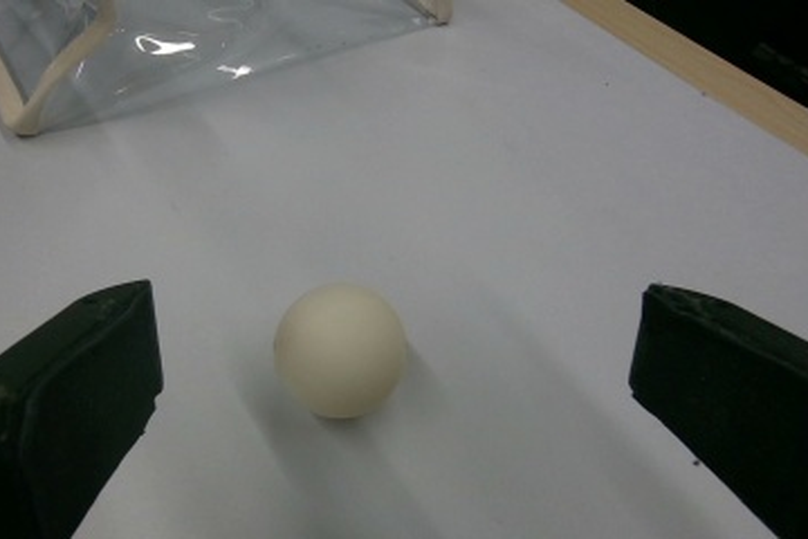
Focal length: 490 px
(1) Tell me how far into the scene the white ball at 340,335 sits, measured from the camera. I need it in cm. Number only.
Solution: 13.0
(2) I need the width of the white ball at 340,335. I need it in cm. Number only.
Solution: 3.7
